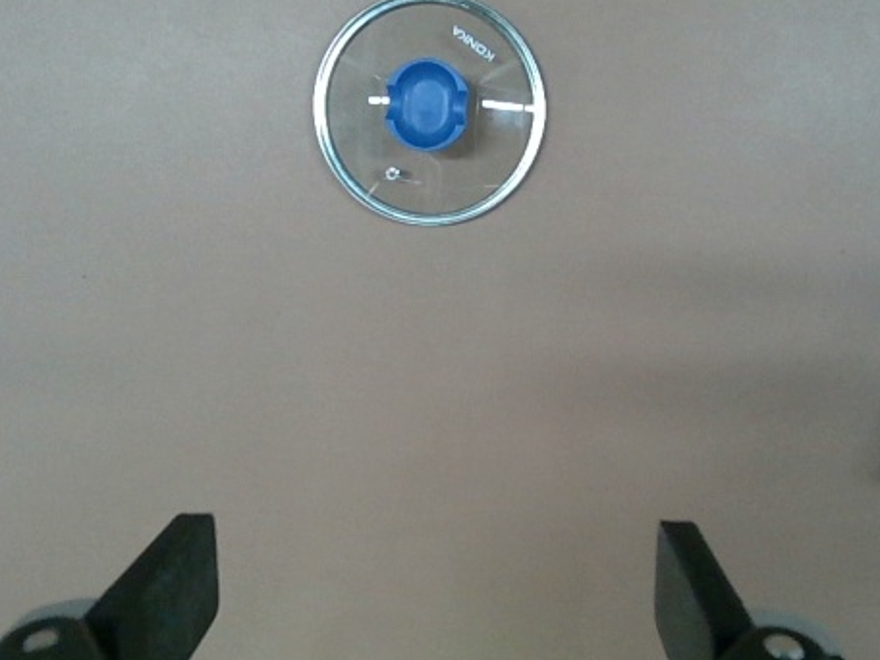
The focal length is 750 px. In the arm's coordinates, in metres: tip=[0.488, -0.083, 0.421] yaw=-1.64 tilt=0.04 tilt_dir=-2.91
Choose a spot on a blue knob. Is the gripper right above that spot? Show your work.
Blue knob: pixel (429, 93)
Where the gripper would land: (465, 290)
Gap right in the picture ≈ -0.021 m
Gap up in the picture ≈ 0.145 m
Picture right, in the arm's axes = (cos(yaw), sin(yaw)) = (cos(-1.64), sin(-1.64)) = (-0.069, -0.998)
Picture up, in the arm's axes = (-sin(yaw), cos(yaw)) = (0.998, -0.069)
Move = gap right · picture right + gap up · picture up = -0.021 · (-0.069, -0.998) + 0.145 · (0.998, -0.069) = (0.146, 0.011) m
Goal = tip + move = (0.488, -0.083) + (0.146, 0.011) = (0.634, -0.072) m
Length of the move = √(0.146² + 0.011²) = 0.146 m
Lined up (within 0.02 m)? 0.146 ≥ 0.02, so no
